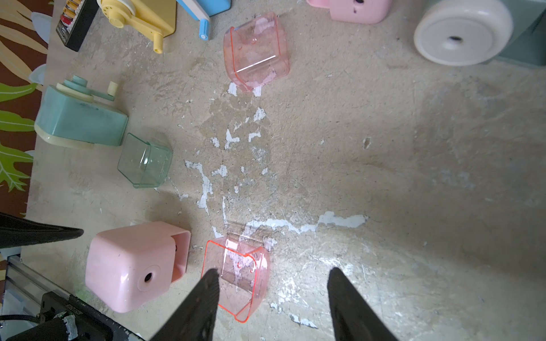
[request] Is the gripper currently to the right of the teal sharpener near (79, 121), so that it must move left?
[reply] Yes.
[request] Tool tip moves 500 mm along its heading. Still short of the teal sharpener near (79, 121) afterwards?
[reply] No.
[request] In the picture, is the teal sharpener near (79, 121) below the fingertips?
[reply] No.
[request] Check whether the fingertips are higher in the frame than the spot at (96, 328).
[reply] Yes.
